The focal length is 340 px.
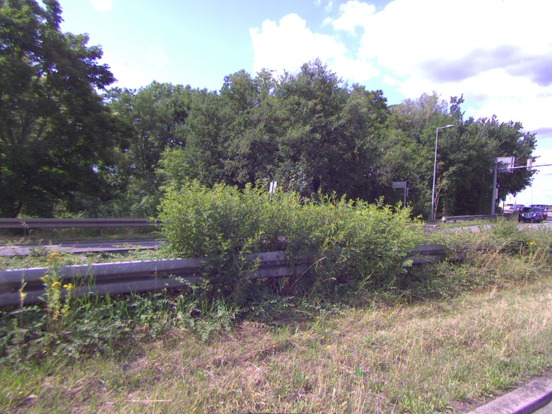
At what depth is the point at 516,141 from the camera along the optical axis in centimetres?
4972

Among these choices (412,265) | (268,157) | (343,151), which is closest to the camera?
(412,265)

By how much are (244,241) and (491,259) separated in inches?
193

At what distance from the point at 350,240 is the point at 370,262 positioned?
1.53 feet

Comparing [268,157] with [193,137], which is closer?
[268,157]

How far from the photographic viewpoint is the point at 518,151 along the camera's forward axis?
40.3 m

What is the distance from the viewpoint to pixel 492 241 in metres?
6.66

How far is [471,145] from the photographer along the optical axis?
33.3 m

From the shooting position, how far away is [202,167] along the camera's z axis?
79.7 ft

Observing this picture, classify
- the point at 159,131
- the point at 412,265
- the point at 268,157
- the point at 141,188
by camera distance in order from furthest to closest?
the point at 159,131
the point at 141,188
the point at 268,157
the point at 412,265

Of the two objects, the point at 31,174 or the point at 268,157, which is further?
the point at 268,157

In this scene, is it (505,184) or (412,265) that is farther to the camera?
(505,184)

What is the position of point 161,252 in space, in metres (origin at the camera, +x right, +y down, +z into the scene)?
(-1.29, 0.49, 3.81)

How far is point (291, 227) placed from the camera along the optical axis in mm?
4178

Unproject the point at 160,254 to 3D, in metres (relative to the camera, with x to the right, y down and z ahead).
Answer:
(-1.23, 0.49, 3.61)

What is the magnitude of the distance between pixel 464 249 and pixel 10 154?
15.7m

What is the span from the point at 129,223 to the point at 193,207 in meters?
11.1

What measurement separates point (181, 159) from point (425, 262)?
84.2 ft

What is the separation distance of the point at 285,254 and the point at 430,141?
3544cm

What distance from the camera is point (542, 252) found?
7.16m

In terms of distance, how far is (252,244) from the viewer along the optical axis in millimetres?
3836

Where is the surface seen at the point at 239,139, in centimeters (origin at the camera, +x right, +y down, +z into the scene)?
(-236, -420, 2206)

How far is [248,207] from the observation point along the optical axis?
12.8ft
